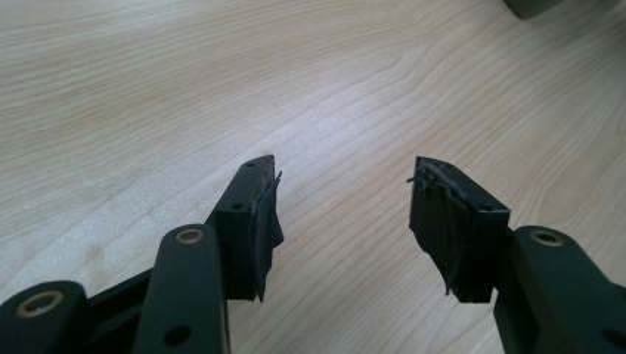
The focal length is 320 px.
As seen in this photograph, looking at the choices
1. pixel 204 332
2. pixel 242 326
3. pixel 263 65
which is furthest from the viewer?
pixel 263 65

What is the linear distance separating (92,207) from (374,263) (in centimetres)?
11.8

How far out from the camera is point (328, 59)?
0.579 feet

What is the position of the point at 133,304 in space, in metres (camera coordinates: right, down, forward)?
(-0.038, 0.027, 0.067)

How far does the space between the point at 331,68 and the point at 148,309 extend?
0.152 metres

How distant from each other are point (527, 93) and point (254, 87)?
0.192m

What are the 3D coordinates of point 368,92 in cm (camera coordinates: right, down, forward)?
(3.1, -4.7, 17.8)

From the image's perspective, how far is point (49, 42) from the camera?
133mm

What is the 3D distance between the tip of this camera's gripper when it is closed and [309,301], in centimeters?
5.0

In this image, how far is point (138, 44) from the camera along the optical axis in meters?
0.145

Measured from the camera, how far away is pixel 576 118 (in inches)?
9.12

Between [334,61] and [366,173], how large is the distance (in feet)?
0.217

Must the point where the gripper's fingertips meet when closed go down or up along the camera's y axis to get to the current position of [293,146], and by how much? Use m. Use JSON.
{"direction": "up", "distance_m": 0.022}

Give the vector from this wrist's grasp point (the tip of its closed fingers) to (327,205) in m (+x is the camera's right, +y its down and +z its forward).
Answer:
(-0.003, 0.006, 0.036)

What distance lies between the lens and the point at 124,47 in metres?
0.142

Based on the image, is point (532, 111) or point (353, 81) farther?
point (532, 111)

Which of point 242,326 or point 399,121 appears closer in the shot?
point 242,326

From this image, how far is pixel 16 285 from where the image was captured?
10.6 centimetres

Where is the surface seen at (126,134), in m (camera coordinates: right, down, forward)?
(-0.077, -0.017, 0.131)

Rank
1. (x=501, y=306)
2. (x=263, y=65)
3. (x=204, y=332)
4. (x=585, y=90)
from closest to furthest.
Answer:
(x=204, y=332) → (x=501, y=306) → (x=263, y=65) → (x=585, y=90)

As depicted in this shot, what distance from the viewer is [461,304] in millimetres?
155

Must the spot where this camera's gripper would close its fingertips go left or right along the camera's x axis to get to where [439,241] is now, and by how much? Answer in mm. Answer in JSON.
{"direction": "right", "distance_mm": 24}

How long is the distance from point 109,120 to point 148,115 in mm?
14

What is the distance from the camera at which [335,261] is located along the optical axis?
0.466 feet

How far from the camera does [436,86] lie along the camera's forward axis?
7.73 inches

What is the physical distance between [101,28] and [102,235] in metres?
0.093

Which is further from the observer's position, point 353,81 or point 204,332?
point 353,81
